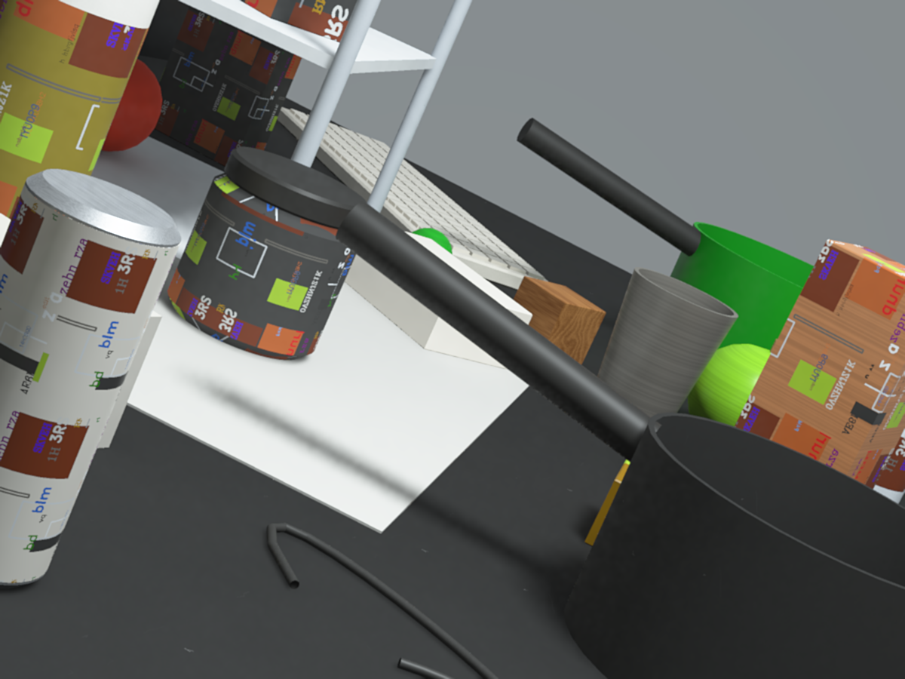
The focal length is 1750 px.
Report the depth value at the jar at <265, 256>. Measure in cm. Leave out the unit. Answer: 94.1
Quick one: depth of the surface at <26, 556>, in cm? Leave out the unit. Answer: 57.9
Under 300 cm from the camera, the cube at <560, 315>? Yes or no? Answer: yes
